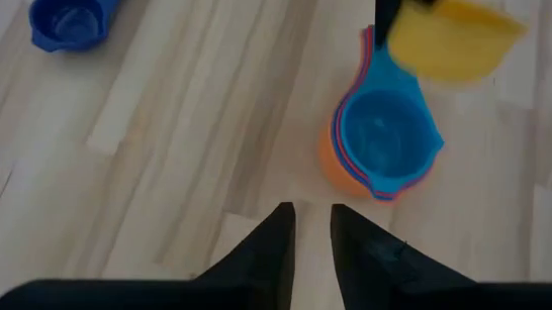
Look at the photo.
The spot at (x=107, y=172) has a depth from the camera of 25.5 centimetres.
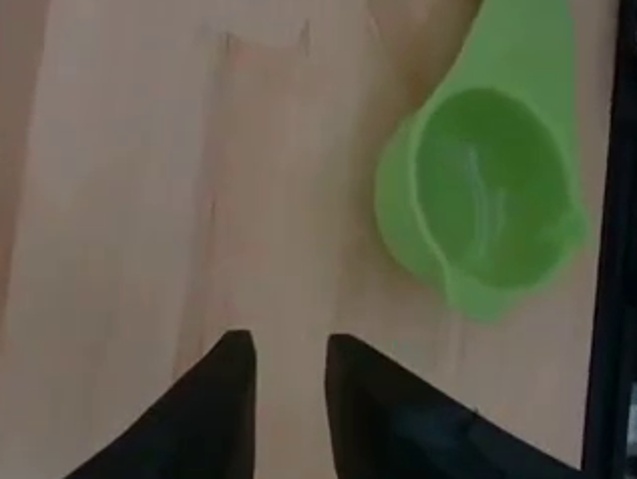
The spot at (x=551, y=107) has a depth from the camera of 20.1 centimetres.
